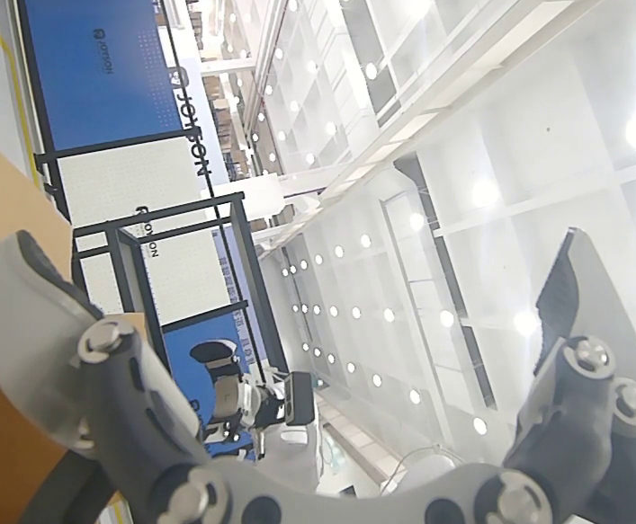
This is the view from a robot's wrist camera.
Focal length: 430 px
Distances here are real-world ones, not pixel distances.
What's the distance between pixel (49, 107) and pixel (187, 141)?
Somewhere around 98 cm.
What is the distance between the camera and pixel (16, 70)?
I'd estimate 300 cm.
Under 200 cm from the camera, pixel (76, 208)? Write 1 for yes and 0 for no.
0
